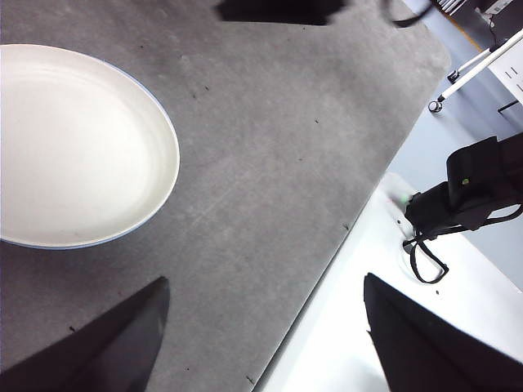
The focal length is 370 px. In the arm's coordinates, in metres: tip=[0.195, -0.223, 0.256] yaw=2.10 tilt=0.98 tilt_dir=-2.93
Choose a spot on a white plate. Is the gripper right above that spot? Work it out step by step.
White plate: pixel (74, 147)
Where the gripper would land: (151, 369)
Gap right in the image ≈ -0.099 m
Gap up in the image ≈ 0.173 m
Image right, in the arm's axes = (cos(yaw), sin(yaw)) = (cos(2.10), sin(2.10)) = (-0.505, 0.863)
Image up, in the arm's axes = (-sin(yaw), cos(yaw)) = (-0.863, -0.505)
Move = gap right × image right + gap up × image up = -0.099 × (-0.505, 0.863) + 0.173 × (-0.863, -0.505) = (-0.099, -0.173) m
Target = tip + move = (0.195, -0.223) + (-0.099, -0.173) = (0.096, -0.396) m
Length of the move = √((-0.099)² + (-0.173)²) = 0.199 m
Lined up (within 0.02 m)? 0.199 ≥ 0.02, so no
